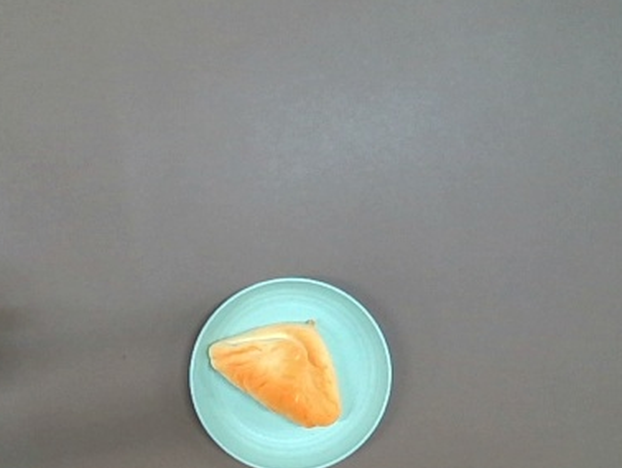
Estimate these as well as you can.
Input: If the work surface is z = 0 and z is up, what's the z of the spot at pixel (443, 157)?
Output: 0.0 cm
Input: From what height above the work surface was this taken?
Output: 63.5 cm
